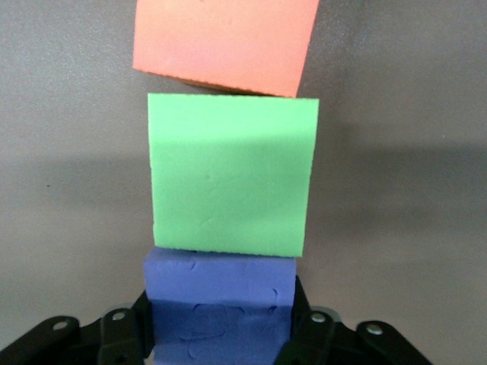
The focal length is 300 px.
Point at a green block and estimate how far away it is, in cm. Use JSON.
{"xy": [232, 175], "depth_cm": 11.2}
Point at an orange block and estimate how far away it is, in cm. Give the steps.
Location: (224, 42)
Opposite edges: (133, 40), (308, 48)
Span in the image = √((308 - 133)² + (48 - 40)²) = 175 px
Actual span ≈ 5.8 cm
Depth = focal length · actual span / span in the image = 300 · 5.8 / 175 = 9.9 cm
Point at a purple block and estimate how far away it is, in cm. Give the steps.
Location: (221, 277)
Opposite edges: (151, 306), (293, 306)
Span in the image = 293 - 151 = 142 px
Actual span ≈ 5.9 cm
Depth = focal length · actual span / span in the image = 300 · 5.9 / 142 = 12.5 cm
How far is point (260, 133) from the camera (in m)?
0.108
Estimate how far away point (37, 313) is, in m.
0.201
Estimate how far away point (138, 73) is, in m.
0.158
